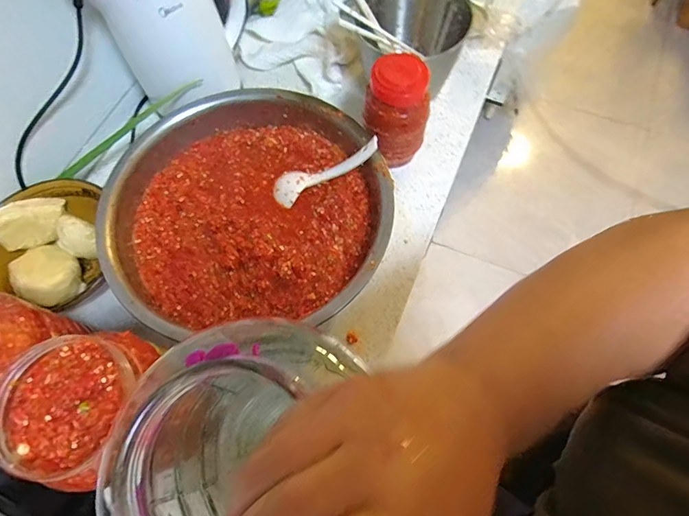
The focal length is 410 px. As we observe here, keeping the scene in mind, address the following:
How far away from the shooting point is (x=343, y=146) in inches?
23.67

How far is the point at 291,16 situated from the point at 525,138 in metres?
1.234

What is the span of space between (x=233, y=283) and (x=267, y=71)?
0.438m

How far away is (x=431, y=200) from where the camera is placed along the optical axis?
2.161 ft

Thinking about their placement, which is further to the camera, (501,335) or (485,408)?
(501,335)

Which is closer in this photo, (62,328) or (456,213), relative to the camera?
(62,328)

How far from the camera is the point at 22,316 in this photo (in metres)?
0.400

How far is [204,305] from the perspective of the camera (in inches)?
20.87

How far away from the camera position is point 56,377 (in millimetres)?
360

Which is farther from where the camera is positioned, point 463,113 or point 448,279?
point 448,279

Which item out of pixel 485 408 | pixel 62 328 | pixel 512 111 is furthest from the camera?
pixel 512 111

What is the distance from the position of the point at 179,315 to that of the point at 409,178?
40.4 centimetres

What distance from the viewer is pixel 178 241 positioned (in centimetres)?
56.5

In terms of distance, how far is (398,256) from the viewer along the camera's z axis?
24.59 inches

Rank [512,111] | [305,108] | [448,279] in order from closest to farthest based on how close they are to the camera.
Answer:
[305,108]
[448,279]
[512,111]

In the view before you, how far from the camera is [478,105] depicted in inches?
28.86

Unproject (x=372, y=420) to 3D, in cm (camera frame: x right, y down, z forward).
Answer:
(1.2, 6.9, 17.5)

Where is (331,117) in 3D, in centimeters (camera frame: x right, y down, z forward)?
(-1.9, -19.9, 58.6)

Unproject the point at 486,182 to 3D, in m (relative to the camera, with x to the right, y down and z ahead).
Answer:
(0.530, -0.280, 1.539)

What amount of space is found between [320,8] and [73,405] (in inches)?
29.90

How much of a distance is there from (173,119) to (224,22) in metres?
0.203

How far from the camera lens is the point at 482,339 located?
227 millimetres

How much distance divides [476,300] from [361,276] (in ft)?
3.362
